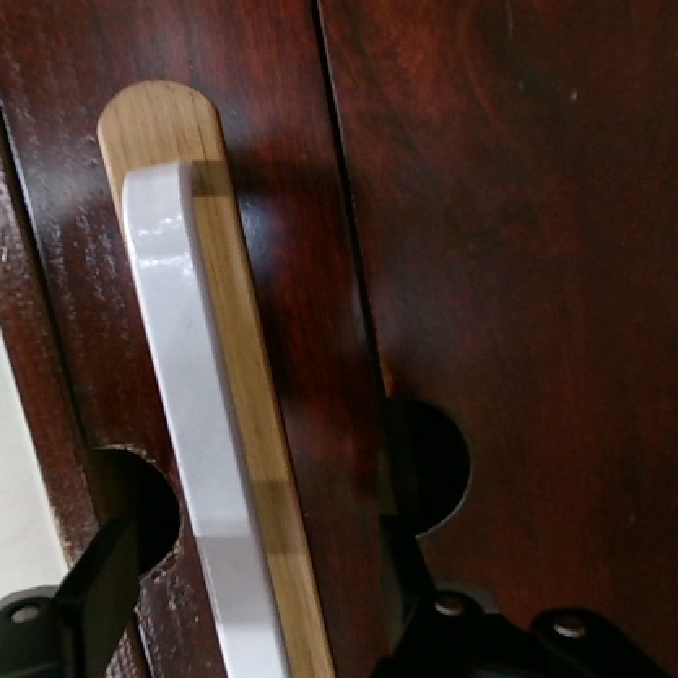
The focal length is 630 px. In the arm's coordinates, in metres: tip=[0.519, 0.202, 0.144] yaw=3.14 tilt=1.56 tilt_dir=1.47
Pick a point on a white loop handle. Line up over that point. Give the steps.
White loop handle: pixel (195, 447)
Where the gripper would land: (283, 505)
Gap right in the picture ~ -0.026 m
Gap up in the picture ~ 0.027 m
Picture right, in the arm's axes = (cos(yaw), sin(yaw)) = (cos(3.14), sin(3.14)) = (-1.000, 0.002)
Picture up, in the arm's axes = (-sin(yaw), cos(yaw)) = (-0.002, -1.000)
Move = gap right * picture right + gap up * picture up = -0.026 * (-1.000, 0.002) + 0.027 * (-0.002, -1.000) = (0.026, -0.027) m
Goal = tip + move = (0.519, 0.202) + (0.026, -0.027) = (0.545, 0.175) m
Length of the move = sqrt(0.026**2 + (-0.027)**2) = 0.037 m
Lined up already (within 0.02 m)? 0.037 >= 0.02, so no
